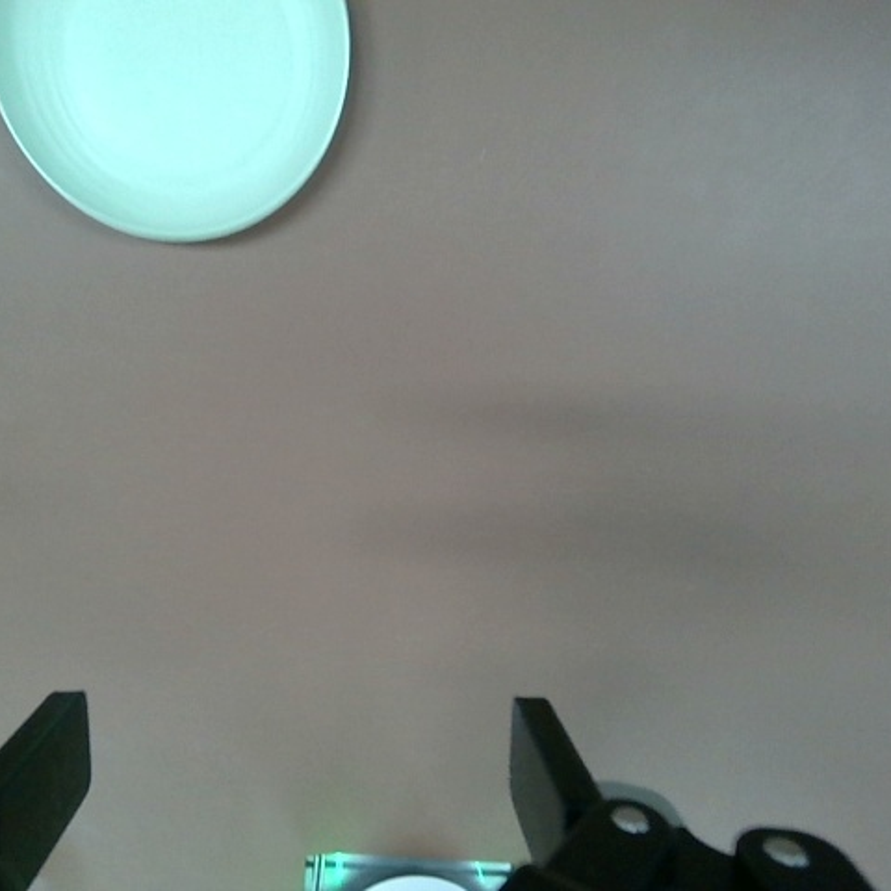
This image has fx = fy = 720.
State the lateral offset of the mint green plate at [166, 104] with respect to the gripper tips. (Unit: m)

left by 0.110

In the direction the gripper is pointing, how far off is the mint green plate, in m? Digits only.

0.340

